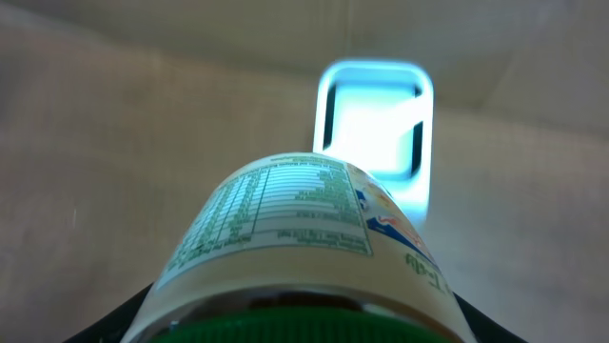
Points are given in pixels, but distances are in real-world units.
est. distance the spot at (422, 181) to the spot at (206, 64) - 29.3 cm
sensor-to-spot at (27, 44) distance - 43.0 cm
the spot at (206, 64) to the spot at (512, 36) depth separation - 13.6 cm
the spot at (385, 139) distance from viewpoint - 22.9 cm
